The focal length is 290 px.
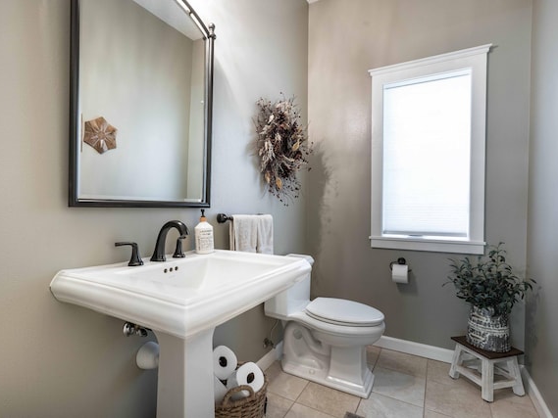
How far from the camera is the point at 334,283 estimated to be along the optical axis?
8.23ft

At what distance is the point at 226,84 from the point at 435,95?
159cm

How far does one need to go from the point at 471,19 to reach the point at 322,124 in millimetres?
1231

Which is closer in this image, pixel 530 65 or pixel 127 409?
pixel 127 409

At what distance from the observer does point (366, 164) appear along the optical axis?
2.39m

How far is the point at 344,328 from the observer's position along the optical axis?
1.70 meters

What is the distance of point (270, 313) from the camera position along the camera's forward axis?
193 centimetres

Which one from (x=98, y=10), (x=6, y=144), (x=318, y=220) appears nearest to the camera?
(x=6, y=144)

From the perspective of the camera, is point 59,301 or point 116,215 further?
point 116,215

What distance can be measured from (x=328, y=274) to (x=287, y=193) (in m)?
0.81

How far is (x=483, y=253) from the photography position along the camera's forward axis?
2039 mm

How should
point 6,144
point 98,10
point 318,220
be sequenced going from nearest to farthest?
point 6,144, point 98,10, point 318,220

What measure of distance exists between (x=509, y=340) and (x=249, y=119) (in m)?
2.16

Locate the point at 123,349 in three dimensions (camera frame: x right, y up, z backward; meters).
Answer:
(-0.60, -0.55, -1.10)

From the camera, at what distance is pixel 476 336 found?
1.84 meters

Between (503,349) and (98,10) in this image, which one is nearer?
(98,10)

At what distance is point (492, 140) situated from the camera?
2.01m

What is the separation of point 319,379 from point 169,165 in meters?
1.60

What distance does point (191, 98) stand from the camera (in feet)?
4.62

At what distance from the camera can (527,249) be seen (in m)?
1.93

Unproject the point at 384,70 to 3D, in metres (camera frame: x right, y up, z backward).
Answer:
(0.83, 1.09, -2.30)

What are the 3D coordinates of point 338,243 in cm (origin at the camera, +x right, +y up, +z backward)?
(51, -29, -250)

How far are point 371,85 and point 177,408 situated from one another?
2.43 m
